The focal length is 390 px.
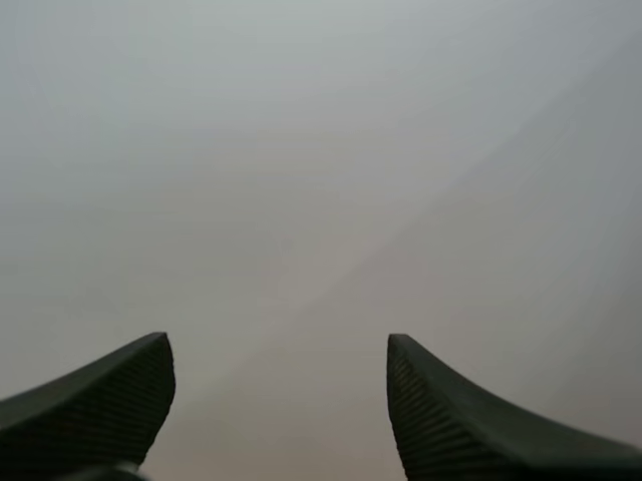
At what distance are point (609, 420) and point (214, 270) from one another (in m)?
0.51

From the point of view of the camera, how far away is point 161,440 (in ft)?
1.54

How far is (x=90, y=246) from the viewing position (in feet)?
1.19

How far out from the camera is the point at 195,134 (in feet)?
1.07

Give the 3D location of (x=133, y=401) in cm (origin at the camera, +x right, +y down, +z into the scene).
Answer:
(-4.6, 3.8, 9.4)

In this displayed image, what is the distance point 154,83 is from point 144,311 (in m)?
0.22

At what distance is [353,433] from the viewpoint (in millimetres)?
473

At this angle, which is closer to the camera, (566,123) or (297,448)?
(566,123)

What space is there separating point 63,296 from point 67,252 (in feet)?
0.17

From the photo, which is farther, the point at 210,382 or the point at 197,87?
the point at 210,382

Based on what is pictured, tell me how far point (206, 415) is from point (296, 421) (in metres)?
0.11

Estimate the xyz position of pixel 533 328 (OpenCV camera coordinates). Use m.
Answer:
(0.226, 0.090, 0.416)

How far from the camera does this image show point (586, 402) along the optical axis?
18.20 inches

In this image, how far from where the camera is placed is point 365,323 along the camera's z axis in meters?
0.41

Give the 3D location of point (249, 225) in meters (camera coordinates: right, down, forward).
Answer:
(-0.069, -0.017, 0.360)

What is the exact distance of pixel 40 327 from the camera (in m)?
0.40

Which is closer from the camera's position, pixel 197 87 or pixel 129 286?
pixel 197 87

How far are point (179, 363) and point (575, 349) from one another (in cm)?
43.9

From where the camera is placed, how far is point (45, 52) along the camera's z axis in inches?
11.65

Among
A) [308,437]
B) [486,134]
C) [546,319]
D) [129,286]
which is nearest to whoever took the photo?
[486,134]

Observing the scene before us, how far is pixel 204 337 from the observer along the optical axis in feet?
1.34

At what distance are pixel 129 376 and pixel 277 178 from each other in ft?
0.87

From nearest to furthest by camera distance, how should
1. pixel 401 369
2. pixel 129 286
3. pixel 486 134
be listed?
pixel 401 369, pixel 486 134, pixel 129 286
